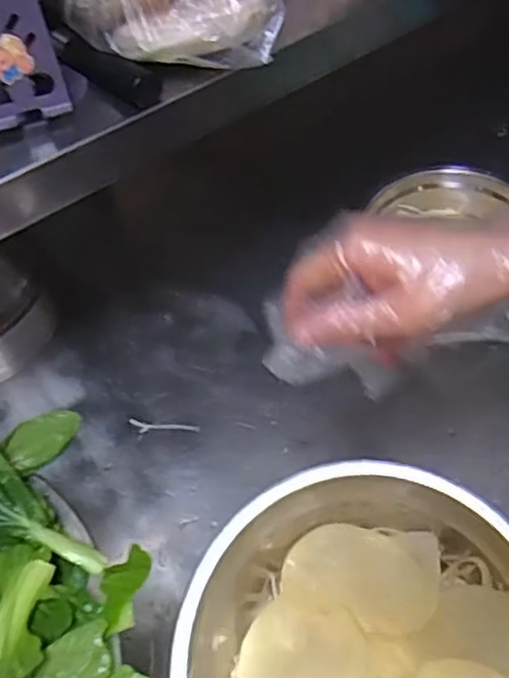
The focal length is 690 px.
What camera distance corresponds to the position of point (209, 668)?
386 mm

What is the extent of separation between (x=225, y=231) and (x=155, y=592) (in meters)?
0.451

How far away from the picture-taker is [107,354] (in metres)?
0.717

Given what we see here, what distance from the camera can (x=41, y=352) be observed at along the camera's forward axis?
0.740 m

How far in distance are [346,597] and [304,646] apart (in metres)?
0.033

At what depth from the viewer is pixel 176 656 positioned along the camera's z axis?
361 mm

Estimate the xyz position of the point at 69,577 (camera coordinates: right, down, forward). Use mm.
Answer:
(-97, 124, 377)

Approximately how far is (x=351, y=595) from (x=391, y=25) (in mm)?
434

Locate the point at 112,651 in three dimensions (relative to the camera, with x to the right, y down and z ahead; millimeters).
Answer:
(-67, 148, 346)

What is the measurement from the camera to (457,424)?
2.057 ft

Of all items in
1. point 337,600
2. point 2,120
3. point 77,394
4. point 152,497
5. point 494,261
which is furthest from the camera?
point 77,394

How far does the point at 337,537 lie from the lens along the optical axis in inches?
15.99

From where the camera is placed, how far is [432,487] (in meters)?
0.387

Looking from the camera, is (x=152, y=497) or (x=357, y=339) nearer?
(x=357, y=339)

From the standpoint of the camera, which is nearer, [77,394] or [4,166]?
[4,166]

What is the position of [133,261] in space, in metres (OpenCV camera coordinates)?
(-0.152, -0.100, 0.869)

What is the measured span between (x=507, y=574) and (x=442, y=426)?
0.865 ft

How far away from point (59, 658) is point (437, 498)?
0.678 ft

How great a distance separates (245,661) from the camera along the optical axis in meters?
0.386

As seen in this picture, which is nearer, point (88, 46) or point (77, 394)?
point (88, 46)

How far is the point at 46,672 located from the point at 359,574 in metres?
0.165

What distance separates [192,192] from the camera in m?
0.875

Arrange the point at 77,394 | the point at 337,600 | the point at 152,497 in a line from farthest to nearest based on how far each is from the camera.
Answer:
the point at 77,394, the point at 152,497, the point at 337,600
